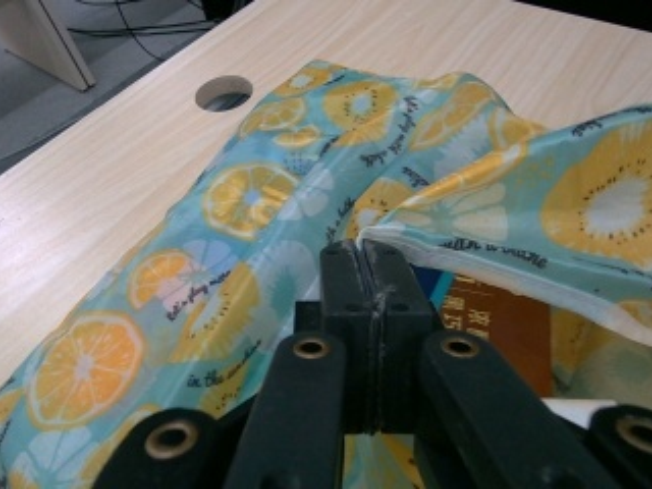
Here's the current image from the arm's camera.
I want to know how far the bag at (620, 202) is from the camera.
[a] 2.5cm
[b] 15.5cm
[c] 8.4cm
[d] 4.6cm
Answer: [b] 15.5cm
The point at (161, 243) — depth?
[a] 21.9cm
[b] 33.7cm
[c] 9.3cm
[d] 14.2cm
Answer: [a] 21.9cm
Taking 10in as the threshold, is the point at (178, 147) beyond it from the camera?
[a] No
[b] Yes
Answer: [b] Yes
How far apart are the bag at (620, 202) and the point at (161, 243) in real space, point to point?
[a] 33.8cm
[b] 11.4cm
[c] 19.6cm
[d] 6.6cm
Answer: [c] 19.6cm
